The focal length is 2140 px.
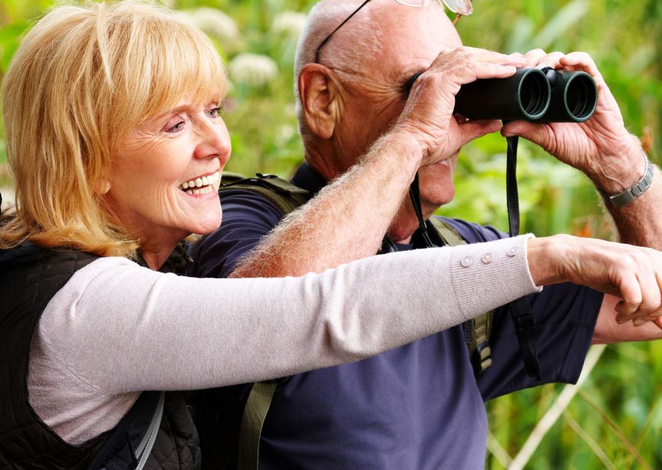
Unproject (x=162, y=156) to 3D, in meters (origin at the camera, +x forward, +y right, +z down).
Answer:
(2.84, -0.22, -0.10)

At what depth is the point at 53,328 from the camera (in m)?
2.43

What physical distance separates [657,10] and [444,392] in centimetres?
485

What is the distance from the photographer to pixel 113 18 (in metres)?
2.82

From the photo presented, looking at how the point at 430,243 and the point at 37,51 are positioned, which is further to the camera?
the point at 430,243

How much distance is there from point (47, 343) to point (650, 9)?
5.98 m

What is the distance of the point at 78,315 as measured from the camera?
95.2 inches

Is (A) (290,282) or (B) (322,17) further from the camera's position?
(B) (322,17)

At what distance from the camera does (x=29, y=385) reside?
97.0 inches

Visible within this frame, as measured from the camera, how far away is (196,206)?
2929 mm

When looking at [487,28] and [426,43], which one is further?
[487,28]

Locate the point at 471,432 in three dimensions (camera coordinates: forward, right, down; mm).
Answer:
(3500, 231, 323)

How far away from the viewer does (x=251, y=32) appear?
7.36 m

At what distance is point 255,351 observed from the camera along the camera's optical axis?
2.29 metres

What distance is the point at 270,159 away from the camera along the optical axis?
6099 millimetres

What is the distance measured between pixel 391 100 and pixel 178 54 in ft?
3.18

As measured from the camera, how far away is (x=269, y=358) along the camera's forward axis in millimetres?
2295

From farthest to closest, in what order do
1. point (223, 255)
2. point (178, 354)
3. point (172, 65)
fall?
point (223, 255), point (172, 65), point (178, 354)

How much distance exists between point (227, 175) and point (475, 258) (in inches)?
62.0

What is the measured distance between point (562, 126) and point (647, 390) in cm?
312

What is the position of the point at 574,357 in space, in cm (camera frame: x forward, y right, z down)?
(391, 45, 22)

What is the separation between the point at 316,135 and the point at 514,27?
13.1ft

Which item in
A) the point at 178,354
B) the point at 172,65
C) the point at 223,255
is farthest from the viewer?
the point at 223,255
